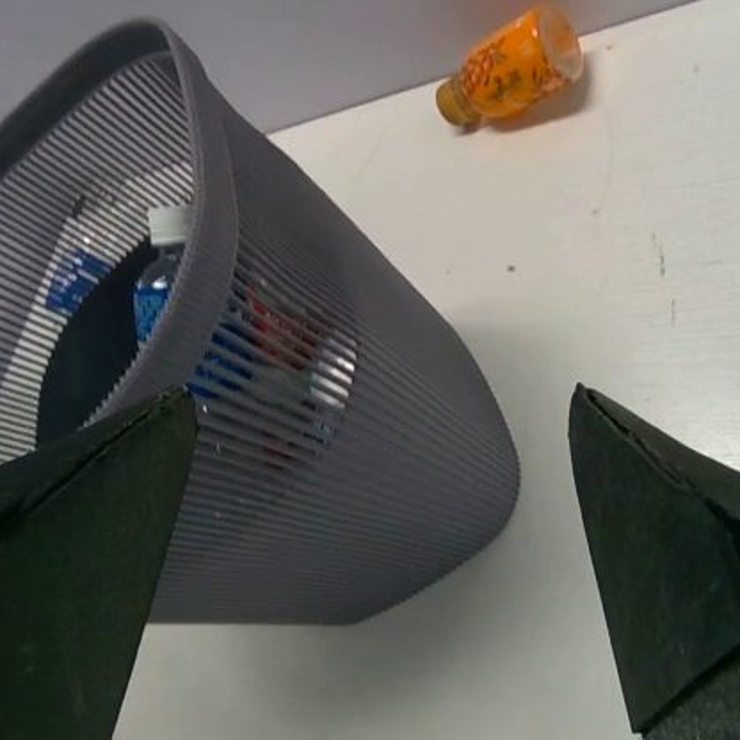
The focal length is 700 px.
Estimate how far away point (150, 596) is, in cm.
12.6
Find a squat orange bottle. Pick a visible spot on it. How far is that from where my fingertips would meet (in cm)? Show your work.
Where the fingertips would meet: pixel (381, 401), depth: about 14.9 cm
Squat orange bottle: pixel (530, 56), depth: about 51.6 cm
Forward = object depth - fingertip depth = 51.6 - 14.9 = 36.7 cm
Right of the fingertips: about 9.5 cm
Down from the fingertips: about -21.6 cm
Distance = sqrt(forward^2 + right^2 + down^2) = sqrt(36.7^2 + 9.5^2 + (-21.6)^2) = 43.6 cm
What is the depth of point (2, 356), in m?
0.42
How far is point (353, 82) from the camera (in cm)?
68.3
